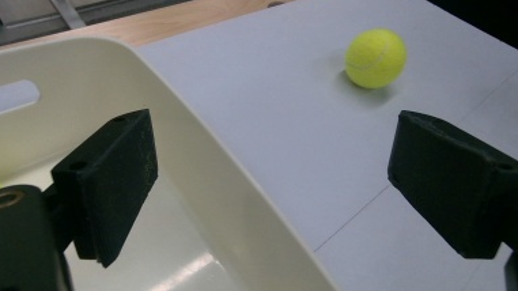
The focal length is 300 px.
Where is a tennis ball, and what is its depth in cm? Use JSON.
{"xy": [375, 63], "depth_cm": 31.6}
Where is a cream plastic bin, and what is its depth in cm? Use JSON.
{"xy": [215, 253], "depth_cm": 21.3}
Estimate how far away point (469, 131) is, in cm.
34.0
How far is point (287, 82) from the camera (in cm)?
34.5
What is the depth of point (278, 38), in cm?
39.8
